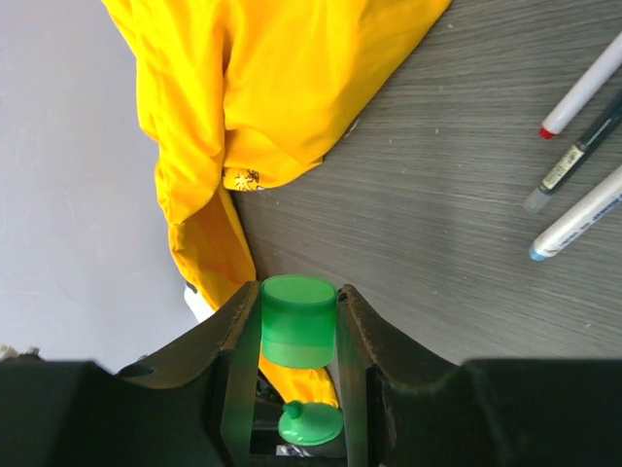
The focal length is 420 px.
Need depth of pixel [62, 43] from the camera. About 63.0cm.
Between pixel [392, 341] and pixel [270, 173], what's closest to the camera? Pixel [392, 341].
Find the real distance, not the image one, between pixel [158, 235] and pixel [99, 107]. About 24.5cm.
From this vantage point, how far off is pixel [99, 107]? About 68.1cm.
